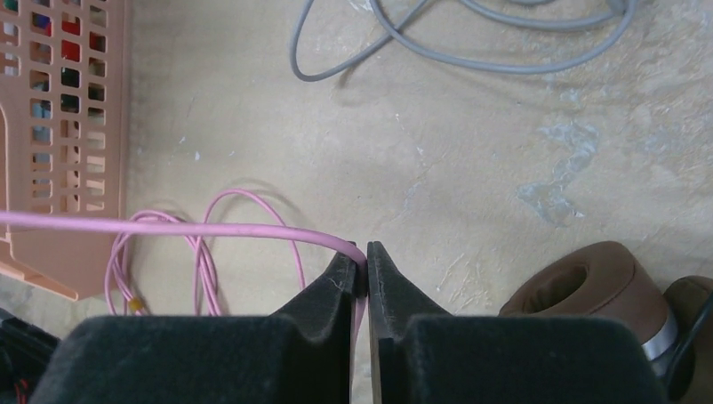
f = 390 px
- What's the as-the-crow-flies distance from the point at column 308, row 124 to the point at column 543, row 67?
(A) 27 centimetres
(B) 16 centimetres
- B
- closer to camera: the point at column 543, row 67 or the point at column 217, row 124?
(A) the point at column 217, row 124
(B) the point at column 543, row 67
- B
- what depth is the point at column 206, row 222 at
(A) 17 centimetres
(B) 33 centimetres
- B
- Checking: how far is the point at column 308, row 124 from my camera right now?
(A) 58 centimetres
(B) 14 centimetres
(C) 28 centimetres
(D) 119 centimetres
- C
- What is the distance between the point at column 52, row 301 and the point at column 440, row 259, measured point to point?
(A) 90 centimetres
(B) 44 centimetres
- B
